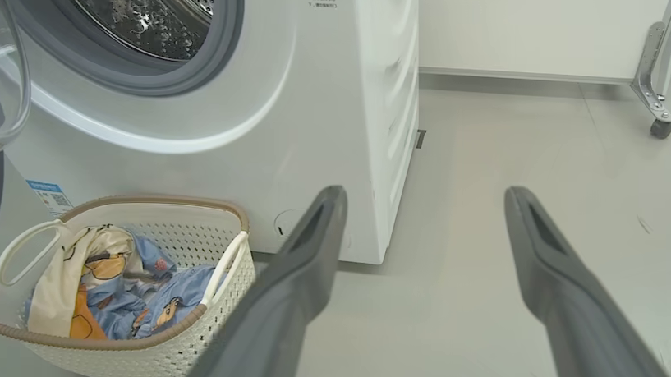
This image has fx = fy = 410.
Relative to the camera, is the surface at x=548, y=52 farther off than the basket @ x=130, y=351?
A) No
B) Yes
B)
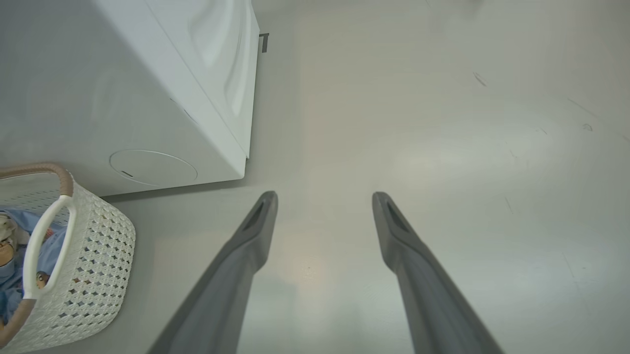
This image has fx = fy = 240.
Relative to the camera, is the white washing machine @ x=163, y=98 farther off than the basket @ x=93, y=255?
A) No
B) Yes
A)
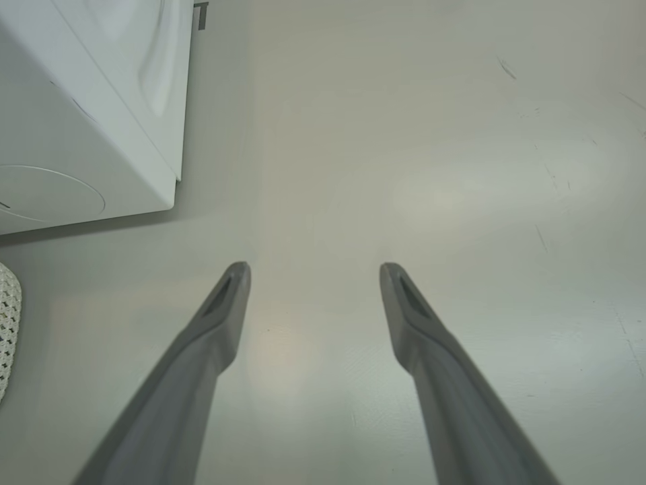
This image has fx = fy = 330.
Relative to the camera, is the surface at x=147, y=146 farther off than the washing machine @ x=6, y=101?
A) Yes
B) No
A)
